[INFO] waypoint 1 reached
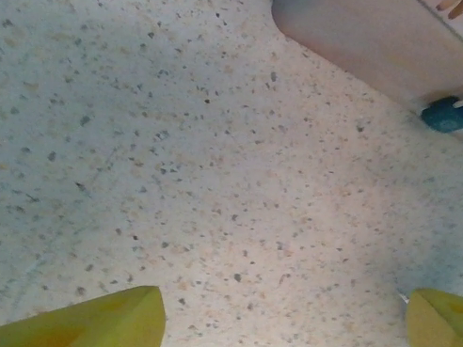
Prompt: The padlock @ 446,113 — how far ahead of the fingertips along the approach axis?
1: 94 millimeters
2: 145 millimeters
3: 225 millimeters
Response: 2

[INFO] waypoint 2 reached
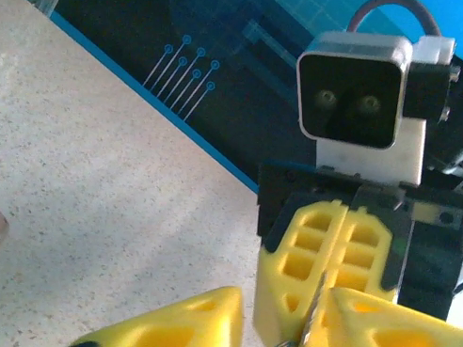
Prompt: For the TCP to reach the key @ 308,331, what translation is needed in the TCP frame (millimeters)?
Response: 7 millimeters right, 19 millimeters down, 8 millimeters forward.

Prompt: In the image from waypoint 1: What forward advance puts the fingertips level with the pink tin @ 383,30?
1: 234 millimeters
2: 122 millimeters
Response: 2

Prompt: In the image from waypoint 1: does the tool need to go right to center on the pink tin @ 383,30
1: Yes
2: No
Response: 1

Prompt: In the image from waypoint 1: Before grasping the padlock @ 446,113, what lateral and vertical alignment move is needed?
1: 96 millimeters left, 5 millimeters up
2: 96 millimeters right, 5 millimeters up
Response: 2

